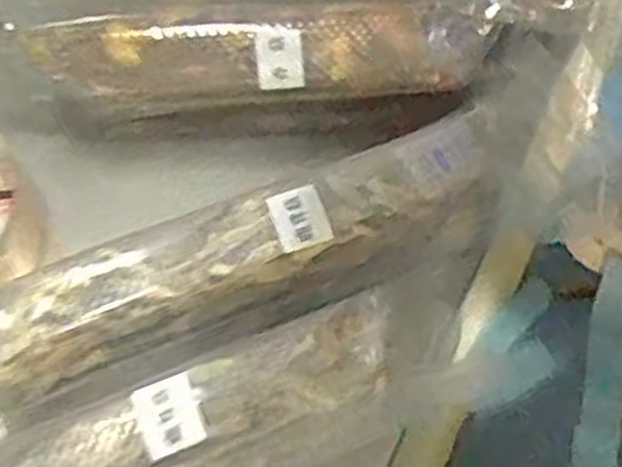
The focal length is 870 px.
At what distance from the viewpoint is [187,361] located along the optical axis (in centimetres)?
52.6

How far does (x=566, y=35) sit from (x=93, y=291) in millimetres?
365

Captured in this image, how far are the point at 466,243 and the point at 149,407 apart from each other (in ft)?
0.733

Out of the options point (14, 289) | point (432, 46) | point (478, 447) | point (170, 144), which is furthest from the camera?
point (478, 447)

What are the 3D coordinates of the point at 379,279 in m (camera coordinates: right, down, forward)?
(0.042, 0.029, 0.533)

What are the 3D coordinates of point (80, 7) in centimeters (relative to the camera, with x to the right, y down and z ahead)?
(-15.9, -15.6, 59.5)

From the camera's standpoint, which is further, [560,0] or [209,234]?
[560,0]

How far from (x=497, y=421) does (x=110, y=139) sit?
0.528m

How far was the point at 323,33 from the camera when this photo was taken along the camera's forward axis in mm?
563

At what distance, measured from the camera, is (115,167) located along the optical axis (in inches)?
25.30

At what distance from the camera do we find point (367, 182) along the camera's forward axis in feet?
1.723

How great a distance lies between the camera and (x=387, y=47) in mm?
569

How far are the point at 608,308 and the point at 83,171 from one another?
0.584 m

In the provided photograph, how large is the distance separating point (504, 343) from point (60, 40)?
580 mm

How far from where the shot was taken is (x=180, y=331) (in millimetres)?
510

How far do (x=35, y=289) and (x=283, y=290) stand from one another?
0.147 meters

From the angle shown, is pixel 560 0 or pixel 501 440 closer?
pixel 560 0

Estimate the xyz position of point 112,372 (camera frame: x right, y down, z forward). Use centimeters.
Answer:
(-11.8, 8.2, 50.8)

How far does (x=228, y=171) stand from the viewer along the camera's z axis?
644mm

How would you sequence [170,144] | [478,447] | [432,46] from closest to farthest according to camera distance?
[432,46], [170,144], [478,447]

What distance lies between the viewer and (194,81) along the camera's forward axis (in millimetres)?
598

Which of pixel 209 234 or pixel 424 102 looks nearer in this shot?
pixel 209 234

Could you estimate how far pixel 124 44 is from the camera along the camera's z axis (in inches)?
22.76
